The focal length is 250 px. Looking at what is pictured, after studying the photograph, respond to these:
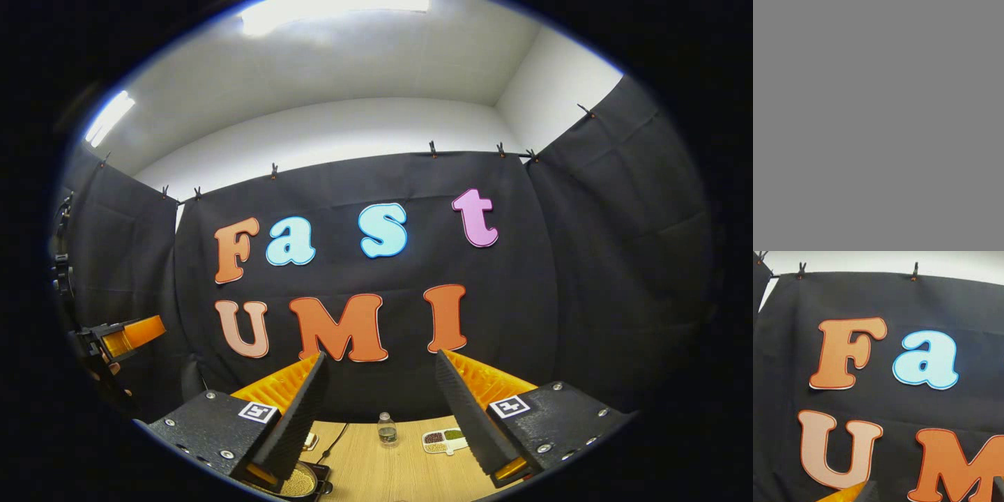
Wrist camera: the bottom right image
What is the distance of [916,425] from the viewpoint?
726 mm

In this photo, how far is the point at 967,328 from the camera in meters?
0.746

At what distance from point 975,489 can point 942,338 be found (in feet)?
1.875

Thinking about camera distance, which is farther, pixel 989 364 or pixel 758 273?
pixel 758 273

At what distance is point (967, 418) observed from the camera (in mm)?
689

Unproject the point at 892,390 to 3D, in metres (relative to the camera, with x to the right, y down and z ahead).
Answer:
(0.044, 0.050, 0.764)

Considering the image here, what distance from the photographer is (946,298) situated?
785mm

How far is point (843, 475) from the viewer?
0.758 m

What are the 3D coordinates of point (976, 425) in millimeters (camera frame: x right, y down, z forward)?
(294, 172, 679)

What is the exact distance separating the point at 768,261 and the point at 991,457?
216.0 centimetres

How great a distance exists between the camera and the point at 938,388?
0.729 m

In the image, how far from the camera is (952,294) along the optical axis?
2.566 ft

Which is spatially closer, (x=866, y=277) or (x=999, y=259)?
(x=866, y=277)

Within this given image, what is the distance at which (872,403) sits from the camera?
77.4 centimetres

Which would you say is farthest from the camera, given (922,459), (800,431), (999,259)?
(999,259)

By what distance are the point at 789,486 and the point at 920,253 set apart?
1.659 metres

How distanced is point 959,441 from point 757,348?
0.848 m

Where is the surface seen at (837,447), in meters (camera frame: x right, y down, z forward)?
(-0.144, 0.267, 0.780)

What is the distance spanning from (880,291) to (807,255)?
1174mm

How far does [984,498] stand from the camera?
2.064 feet

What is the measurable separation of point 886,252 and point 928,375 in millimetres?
1222

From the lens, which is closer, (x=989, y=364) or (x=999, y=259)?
(x=989, y=364)

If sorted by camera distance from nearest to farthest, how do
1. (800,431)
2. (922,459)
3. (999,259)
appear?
1. (922,459)
2. (800,431)
3. (999,259)
